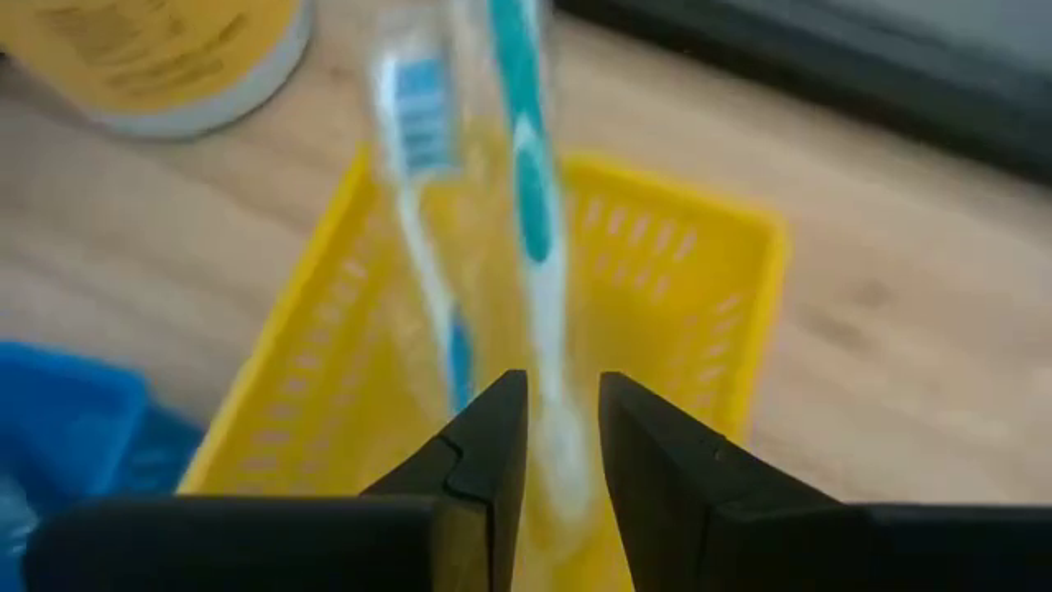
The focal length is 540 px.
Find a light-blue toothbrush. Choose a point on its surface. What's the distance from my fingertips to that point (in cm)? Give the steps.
Where the fingertips would meet: at (573, 390), depth ~ 10.9 cm
Light-blue toothbrush: at (561, 428), depth ~ 14.2 cm
Forward = object depth - fingertip depth = 14.2 - 10.9 = 3.3 cm
Right of the fingertips ~ 0.0 cm
Down from the fingertips ~ 1.6 cm
Straight-line distance = sqrt(forward**2 + right**2 + down**2) = sqrt(3.3**2 + 0.0**2 + 1.6**2) = 3.7 cm
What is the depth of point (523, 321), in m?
0.14
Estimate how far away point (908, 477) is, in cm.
17.0
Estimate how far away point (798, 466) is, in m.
0.17
